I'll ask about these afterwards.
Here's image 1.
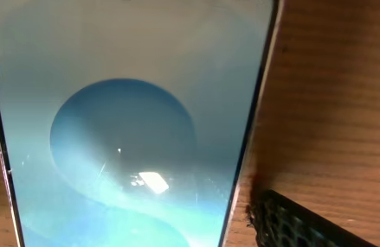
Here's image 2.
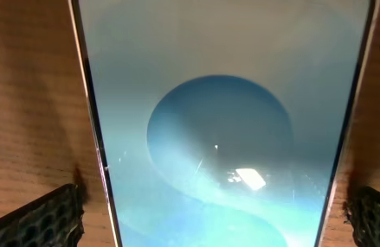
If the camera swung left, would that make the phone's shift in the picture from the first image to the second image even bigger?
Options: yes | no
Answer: yes
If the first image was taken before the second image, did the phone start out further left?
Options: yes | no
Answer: yes
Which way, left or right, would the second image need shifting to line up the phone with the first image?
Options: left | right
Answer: left
